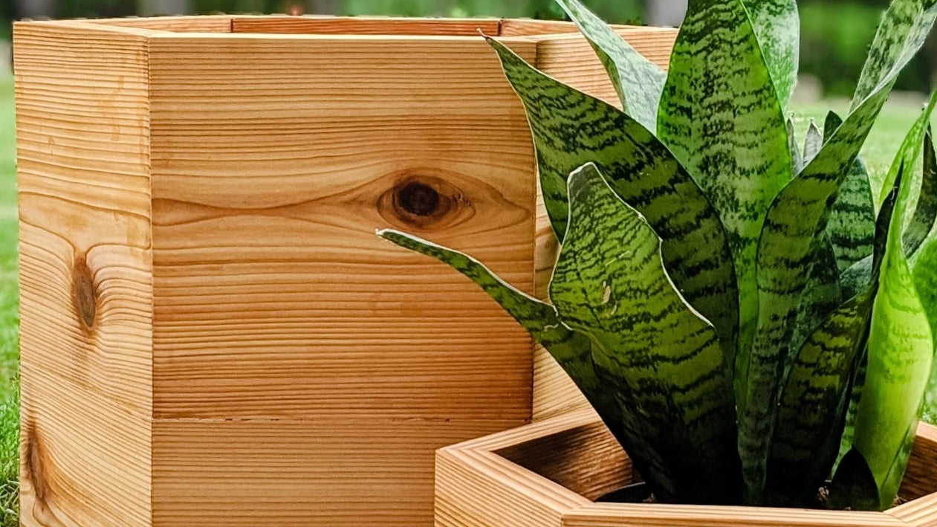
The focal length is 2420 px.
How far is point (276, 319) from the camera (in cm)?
109.1
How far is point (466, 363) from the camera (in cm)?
110.4
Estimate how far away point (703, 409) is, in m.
0.991
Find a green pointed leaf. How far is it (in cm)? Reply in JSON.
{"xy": [895, 360], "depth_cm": 97.1}
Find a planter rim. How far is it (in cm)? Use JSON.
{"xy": [321, 24], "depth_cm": 129.6}
